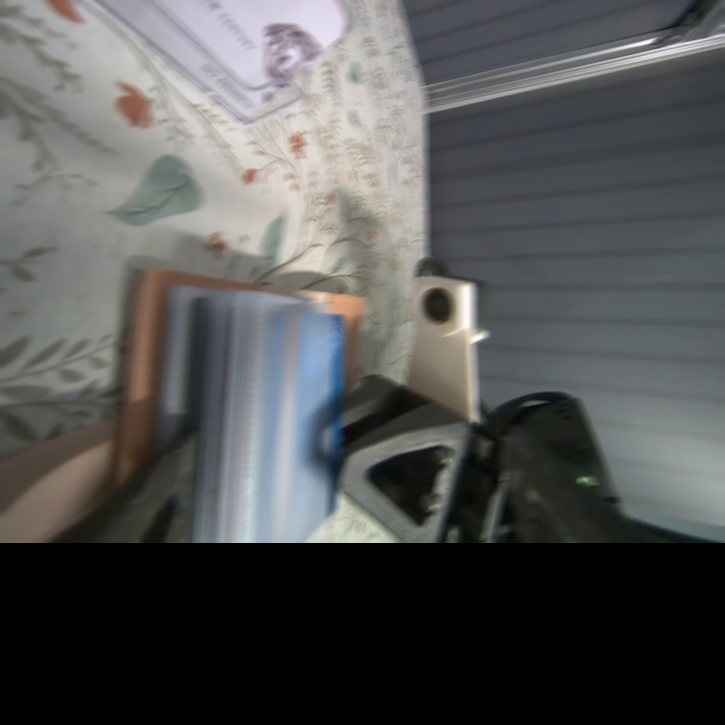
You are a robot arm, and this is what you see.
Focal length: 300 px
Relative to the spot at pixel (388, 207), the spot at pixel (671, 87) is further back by 8 in.
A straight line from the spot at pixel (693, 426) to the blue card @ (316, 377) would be 28 in long.
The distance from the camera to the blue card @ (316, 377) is 5 in.
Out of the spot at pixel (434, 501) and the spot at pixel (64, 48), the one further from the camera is the spot at pixel (434, 501).
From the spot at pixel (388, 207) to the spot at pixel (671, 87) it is 23 in.
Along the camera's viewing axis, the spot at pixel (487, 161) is 26 in out.
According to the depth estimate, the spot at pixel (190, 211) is 4 in from the camera.
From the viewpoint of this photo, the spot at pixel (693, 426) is 20 in away.
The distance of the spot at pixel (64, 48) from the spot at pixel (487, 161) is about 27 in.
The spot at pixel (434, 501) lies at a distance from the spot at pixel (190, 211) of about 7 in.
